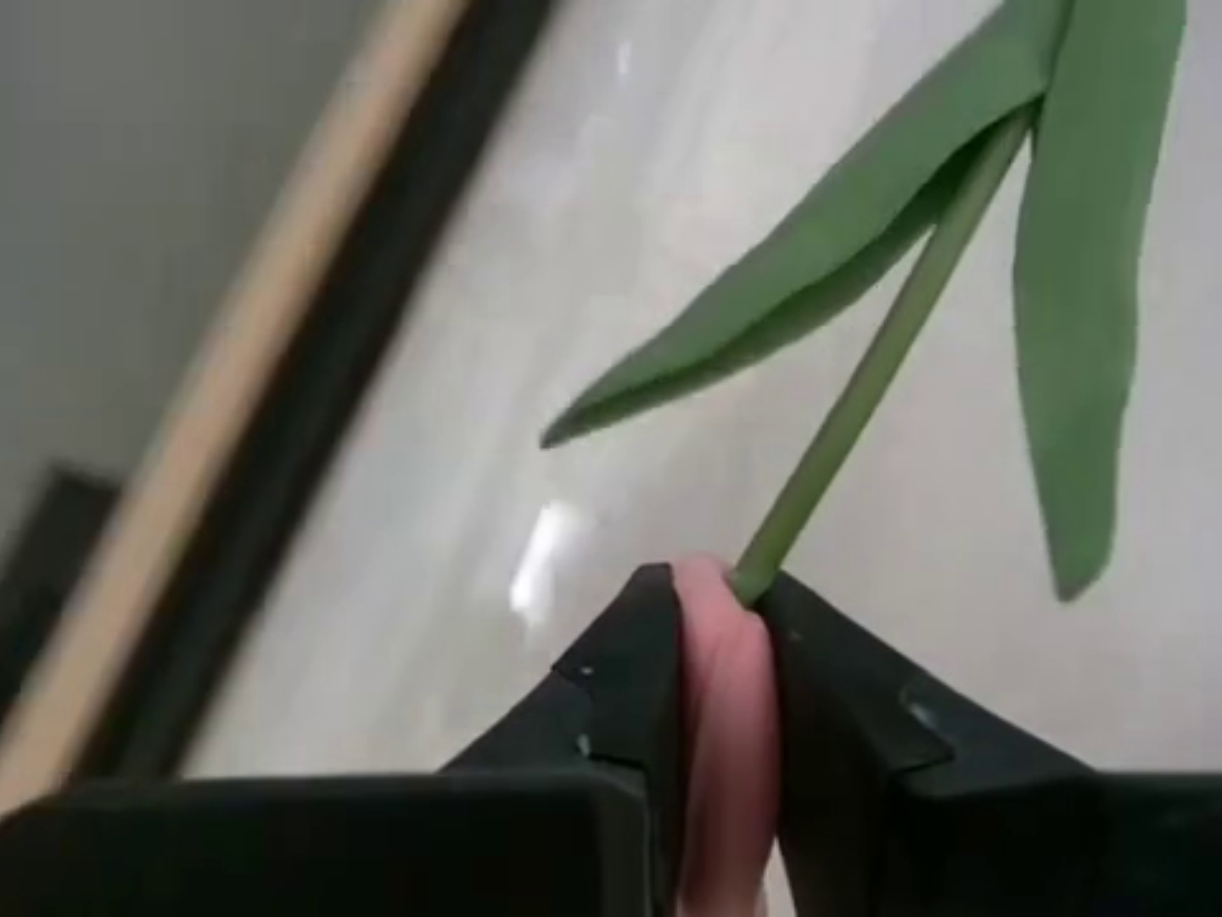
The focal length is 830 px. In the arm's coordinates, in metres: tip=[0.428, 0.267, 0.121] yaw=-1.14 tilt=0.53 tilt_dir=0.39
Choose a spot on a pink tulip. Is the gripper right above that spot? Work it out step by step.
Pink tulip: at (714, 739)
Where the gripper would land: (716, 610)
Gap right in the picture ≈ -0.003 m
Gap up in the picture ≈ -0.013 m
Picture right, in the arm's axes = (cos(yaw), sin(yaw)) = (cos(-1.14), sin(-1.14)) = (0.418, -0.909)
Picture up, in the arm's axes = (-sin(yaw), cos(yaw)) = (0.909, 0.418)
Move = gap right × picture right + gap up × picture up = -0.003 × (0.418, -0.909) + (-0.013) × (0.909, 0.418) = (-0.013, -0.003) m
Target = tip + move = (0.428, 0.267) + (-0.013, -0.003) = (0.415, 0.264) m
Length of the move = √((-0.013)² + (-0.003)²) = 0.013 m
Lined up (within 0.02 m)? 0.013 < 0.02, so yes
